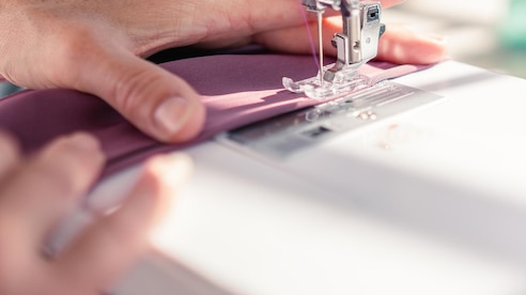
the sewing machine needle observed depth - 42.0 cm
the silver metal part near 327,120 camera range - 41.5 cm
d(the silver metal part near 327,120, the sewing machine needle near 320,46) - 2.6 cm
